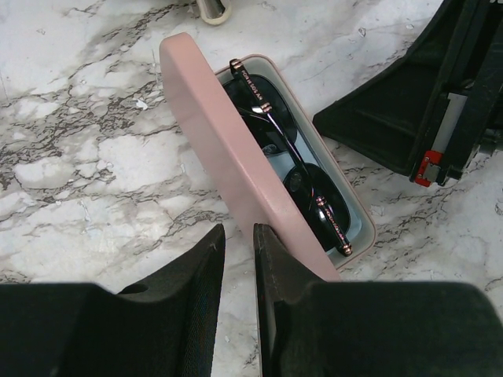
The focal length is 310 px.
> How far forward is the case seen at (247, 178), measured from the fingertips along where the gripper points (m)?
0.017 metres
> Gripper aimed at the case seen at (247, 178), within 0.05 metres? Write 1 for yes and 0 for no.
1
